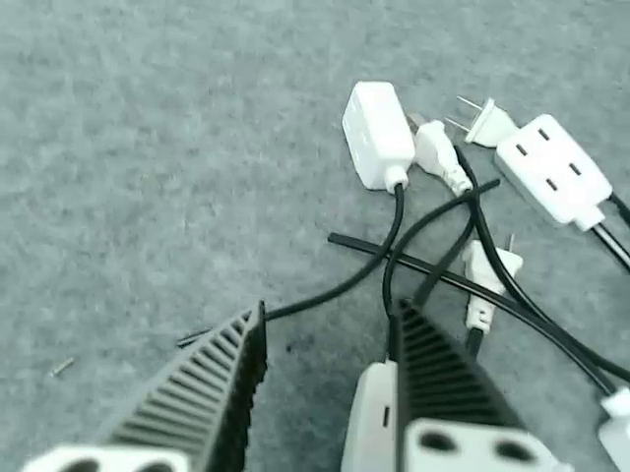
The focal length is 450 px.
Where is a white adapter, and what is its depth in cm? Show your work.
Position in the image: (376, 134)
Edges: (348, 146), (408, 126)
Span in pixels = √((408 - 348)² + (146 - 126)²) = 63 px
Physical span ≈ 2.5 cm
Distance = focal length · physical span / span in pixels = 450 · 2.5 / 63 = 17.9 cm
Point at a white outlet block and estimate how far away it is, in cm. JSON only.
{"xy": [553, 170], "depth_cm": 17.5}
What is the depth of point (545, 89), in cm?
20.7
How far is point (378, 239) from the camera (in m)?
0.175
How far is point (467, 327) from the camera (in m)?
0.164
